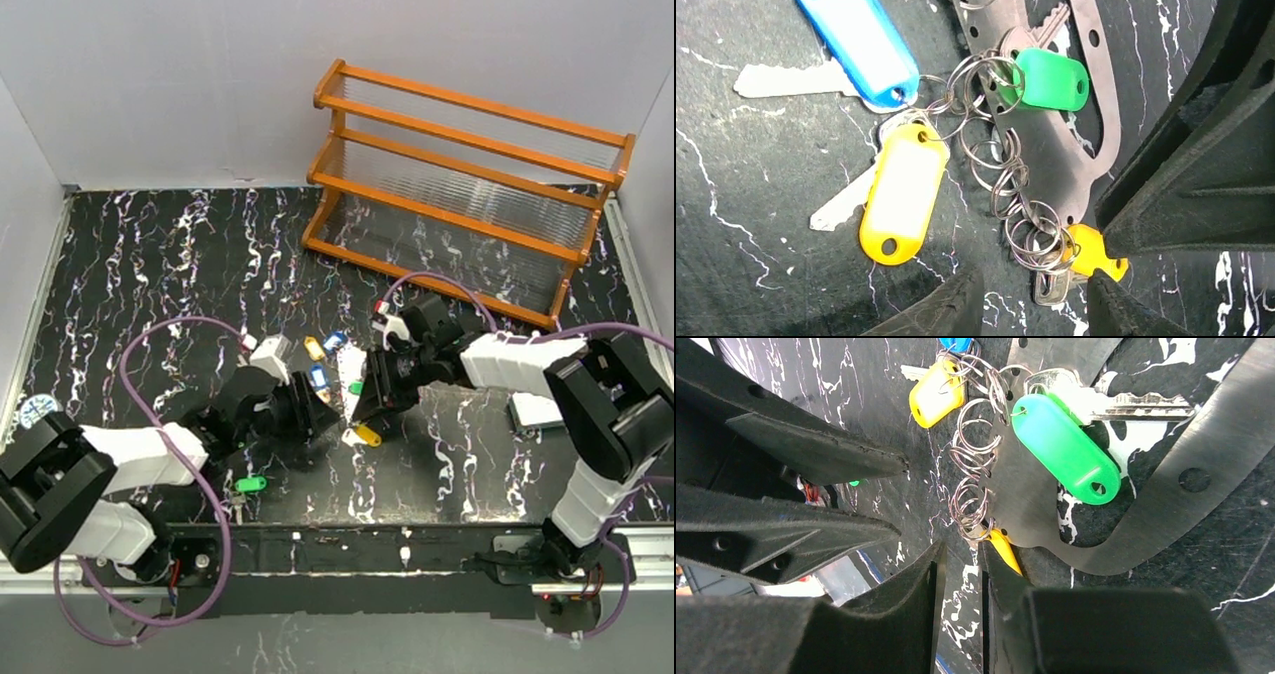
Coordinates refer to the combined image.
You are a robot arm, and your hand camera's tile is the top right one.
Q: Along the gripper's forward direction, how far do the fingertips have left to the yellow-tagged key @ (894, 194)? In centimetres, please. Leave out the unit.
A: 1.8
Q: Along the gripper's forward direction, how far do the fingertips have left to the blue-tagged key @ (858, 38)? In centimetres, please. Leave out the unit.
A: 4.8
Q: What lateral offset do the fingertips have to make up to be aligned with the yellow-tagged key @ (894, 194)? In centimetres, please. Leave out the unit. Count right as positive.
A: -4.6
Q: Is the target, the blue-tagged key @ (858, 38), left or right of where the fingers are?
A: left
